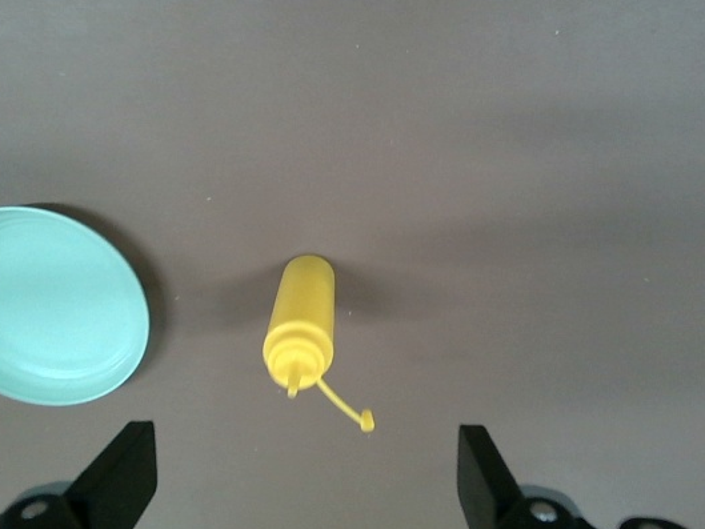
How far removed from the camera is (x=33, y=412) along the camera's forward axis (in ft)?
1.732

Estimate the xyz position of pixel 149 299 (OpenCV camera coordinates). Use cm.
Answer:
(-19.0, 3.2, 48.1)

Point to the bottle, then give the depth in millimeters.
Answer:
(300,323), 346 millimeters

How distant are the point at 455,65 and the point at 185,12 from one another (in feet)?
0.705

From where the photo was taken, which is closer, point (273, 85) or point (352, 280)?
point (273, 85)

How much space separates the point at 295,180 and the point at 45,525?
36.1cm

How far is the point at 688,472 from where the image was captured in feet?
1.888

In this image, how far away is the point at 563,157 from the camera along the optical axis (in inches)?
17.21

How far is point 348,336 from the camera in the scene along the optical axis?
0.500 m

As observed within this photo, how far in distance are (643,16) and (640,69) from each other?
4.0 centimetres

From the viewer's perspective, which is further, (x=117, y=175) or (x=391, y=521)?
(x=391, y=521)

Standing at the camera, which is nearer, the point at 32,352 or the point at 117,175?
the point at 117,175

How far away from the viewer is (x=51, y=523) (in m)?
0.102

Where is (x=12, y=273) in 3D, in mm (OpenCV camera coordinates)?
(-309, 8, 461)

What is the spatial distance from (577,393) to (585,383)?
0.047ft

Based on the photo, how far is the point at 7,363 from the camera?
49.4 centimetres

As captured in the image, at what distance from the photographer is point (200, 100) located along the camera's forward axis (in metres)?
0.414

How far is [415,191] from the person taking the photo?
445 mm
